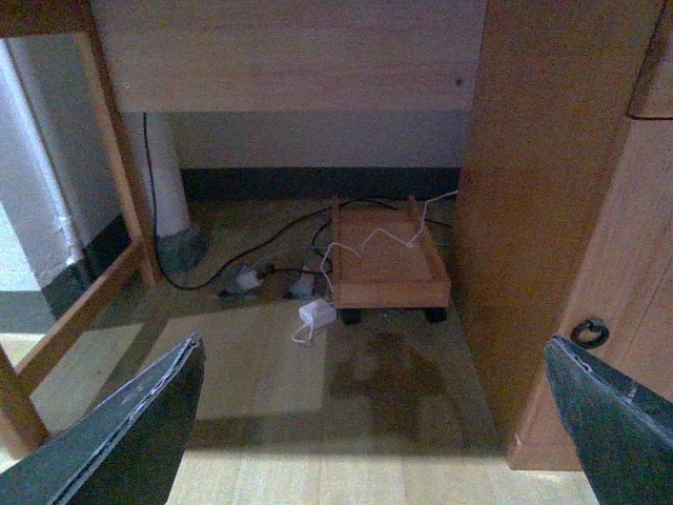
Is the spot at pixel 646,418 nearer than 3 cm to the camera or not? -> no
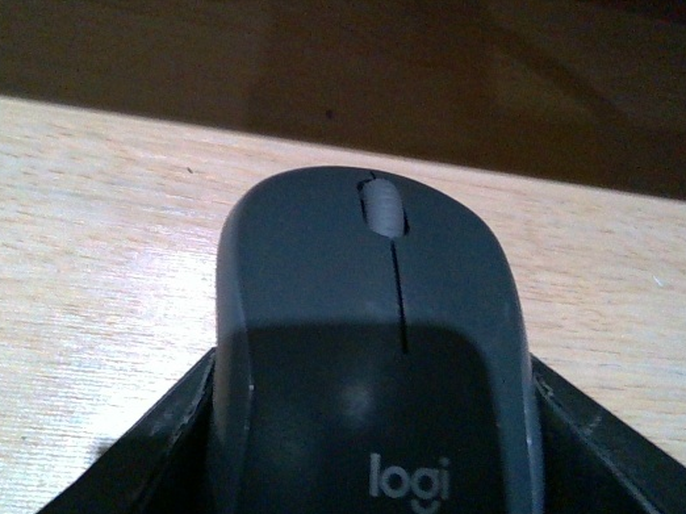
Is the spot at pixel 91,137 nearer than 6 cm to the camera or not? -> no
